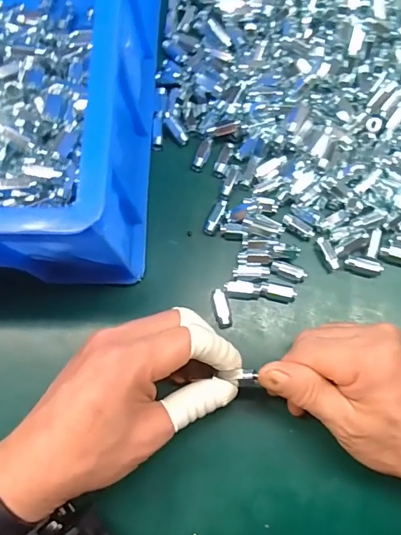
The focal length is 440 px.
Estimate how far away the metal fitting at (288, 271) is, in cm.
33.7
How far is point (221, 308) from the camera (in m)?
0.321
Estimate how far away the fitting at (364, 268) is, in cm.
33.8
